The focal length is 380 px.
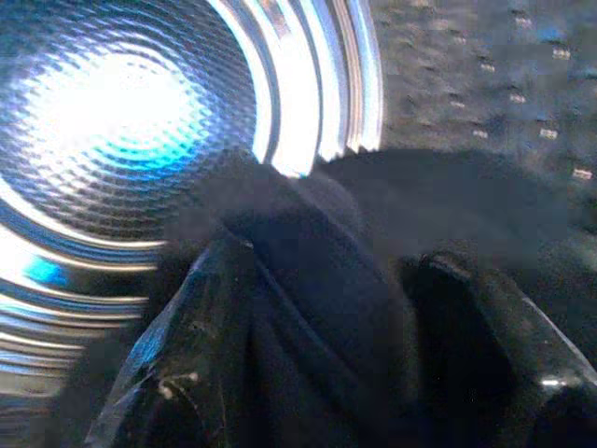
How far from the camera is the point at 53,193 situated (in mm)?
401

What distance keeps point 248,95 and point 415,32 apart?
20.5cm

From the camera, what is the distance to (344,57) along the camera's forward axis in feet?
1.50

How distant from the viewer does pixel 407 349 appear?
0.271 ft

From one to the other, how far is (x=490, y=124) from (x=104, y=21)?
1.287 ft

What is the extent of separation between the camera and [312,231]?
0.328ft

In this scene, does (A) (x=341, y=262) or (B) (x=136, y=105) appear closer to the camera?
(A) (x=341, y=262)

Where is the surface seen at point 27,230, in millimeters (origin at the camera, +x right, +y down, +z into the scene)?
(-288, 9, 397)

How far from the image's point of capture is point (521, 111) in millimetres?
304

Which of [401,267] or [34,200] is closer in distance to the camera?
[401,267]

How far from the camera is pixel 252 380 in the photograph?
78 millimetres

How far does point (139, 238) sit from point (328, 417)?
0.40 m

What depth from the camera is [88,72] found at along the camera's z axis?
392mm

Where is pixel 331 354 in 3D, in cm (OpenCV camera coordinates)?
(0.7, 2.9, 8.2)

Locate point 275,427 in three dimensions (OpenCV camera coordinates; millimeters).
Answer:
(-5, 41, 75)

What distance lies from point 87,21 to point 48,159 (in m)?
0.15

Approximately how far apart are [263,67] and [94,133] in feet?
0.69

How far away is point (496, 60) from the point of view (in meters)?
0.32

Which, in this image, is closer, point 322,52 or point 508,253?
point 508,253

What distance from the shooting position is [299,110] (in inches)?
19.07

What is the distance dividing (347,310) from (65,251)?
1.370ft
